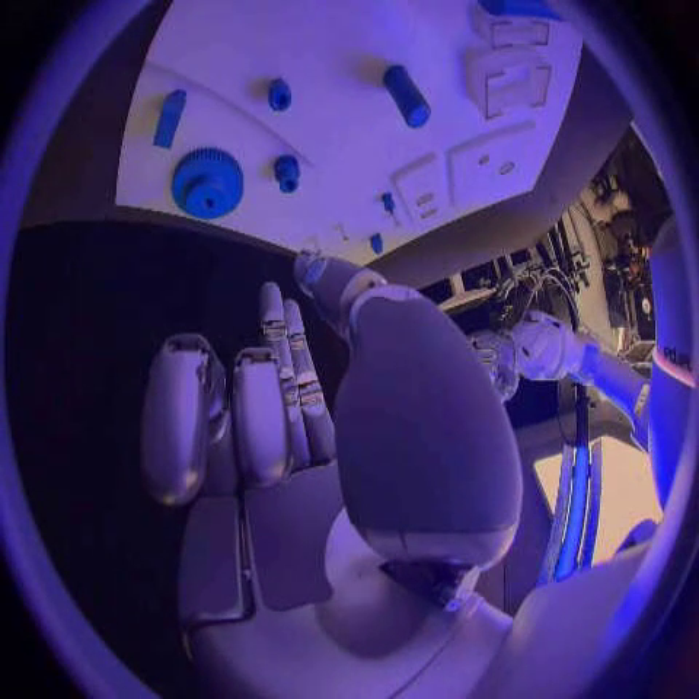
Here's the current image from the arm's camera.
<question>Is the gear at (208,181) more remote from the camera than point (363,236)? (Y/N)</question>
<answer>N</answer>
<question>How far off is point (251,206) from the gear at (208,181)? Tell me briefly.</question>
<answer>~6.3 cm</answer>
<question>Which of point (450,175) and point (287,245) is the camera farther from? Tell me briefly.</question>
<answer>Point (287,245), I'd say.</answer>
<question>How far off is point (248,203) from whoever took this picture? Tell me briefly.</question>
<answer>Estimated at 16.0 cm.</answer>
